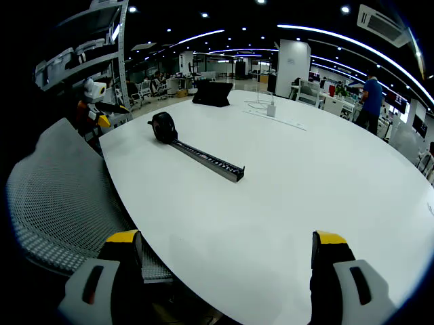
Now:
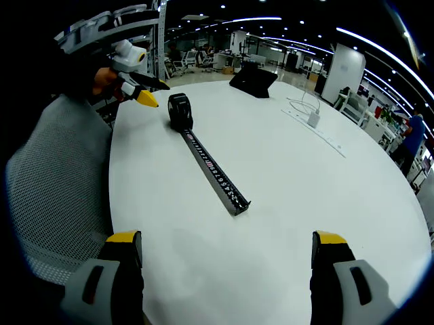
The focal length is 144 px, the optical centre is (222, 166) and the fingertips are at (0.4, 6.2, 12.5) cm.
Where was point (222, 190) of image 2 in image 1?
[220, 168]
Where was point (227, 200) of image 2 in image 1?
[226, 173]
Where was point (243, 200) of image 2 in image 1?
[238, 168]
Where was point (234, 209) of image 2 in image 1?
[234, 177]
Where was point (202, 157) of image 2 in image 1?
[195, 154]
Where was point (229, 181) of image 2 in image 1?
[223, 161]
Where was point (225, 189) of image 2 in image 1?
[223, 167]
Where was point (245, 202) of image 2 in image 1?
[240, 169]
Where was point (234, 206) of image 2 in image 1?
[235, 174]
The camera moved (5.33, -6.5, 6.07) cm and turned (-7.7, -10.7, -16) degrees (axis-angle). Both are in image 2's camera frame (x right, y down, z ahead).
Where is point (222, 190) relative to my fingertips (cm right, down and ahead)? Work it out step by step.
Match in image 1: (220, 168)
Lens distortion: small
Corrected for the turn = (220, 168) rotated by (7.7, 10.7, 16) degrees = (249, 152)
Shift in y = 152 − 190 = -38 px
Pixels from centre = 152 − 166 = -14 px
Depth = (focal length × move down − pixels from centre × move ahead) ÷ shift = (144 × (-6.5) − (-14) × 6.07) ÷ (-38) = (-936 − (-84.98)) ÷ (-38) = -851.02 ÷ (-38) = 22.4 cm
Right of the camera = (x − centre x) × depth ÷ focal length = (222 − 222) × 22.4 ÷ 144 = 0.0 cm
Down from the camera = (y − centre y) × depth ÷ focal length = (190 − 166) × 22.4 ÷ 144 = 3.7 cm
From the fingertips = (right, down, depth) − fingertips = (0.0, 3.7, 22.4) − (0.4, 6.2, 12.5) = (-0.4, -2.5, 9.9) cm
Would closing now pinch that exact spot? no
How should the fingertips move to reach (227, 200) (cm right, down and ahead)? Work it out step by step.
Match in image 1: (226, 173)
Lens distortion: small
Corrected for the turn = (226, 173) rotated by (7.7, 10.7, 16) degrees = (254, 158)
Shift in y = 158 − 200 = -42 px
Pixels from centre = 158 − 166 = -8 px
Depth = (focal length × move down − pixels from centre × move ahead) ÷ shift = (144 × (-6.5) − (-8) × 6.07) ÷ (-42) = (-936 − (-48.56)) ÷ (-42) = -887.44 ÷ (-42) = 21.1 cm
Right of the camera = (x − centre x) × depth ÷ focal length = (227 − 222) × 21.1 ÷ 144 = 0.7 cm
Down from the camera = (y − centre y) × depth ÷ focal length = (200 − 166) × 21.1 ÷ 144 = 5.0 cm
From the fingertips = (right, down, depth) − fingertips = (0.7, 5.0, 21.1) − (0.4, 6.2, 12.5) = (0.3, -1.2, 8.6) cm
Would closing now pinch that exact spot? no
